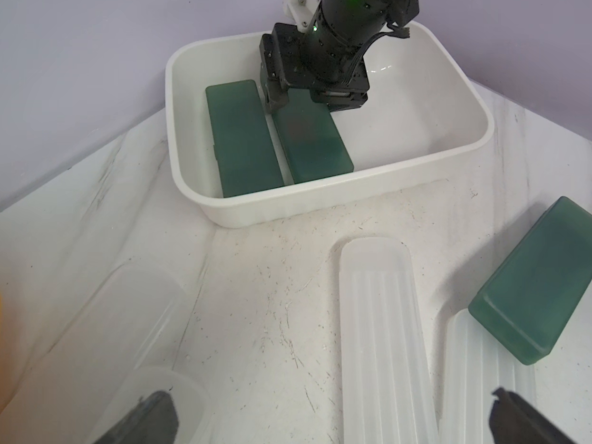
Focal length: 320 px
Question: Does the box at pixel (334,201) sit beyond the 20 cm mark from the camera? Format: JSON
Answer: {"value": true}

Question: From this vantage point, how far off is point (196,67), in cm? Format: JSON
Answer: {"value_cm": 43.6}

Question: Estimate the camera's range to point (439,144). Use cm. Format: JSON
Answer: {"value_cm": 41.8}

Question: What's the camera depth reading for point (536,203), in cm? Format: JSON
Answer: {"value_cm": 36.6}

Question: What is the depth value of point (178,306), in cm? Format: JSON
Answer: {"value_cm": 33.2}

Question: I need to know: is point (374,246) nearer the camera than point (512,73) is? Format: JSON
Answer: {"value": true}

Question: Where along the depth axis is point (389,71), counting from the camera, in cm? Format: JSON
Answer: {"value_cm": 49.2}

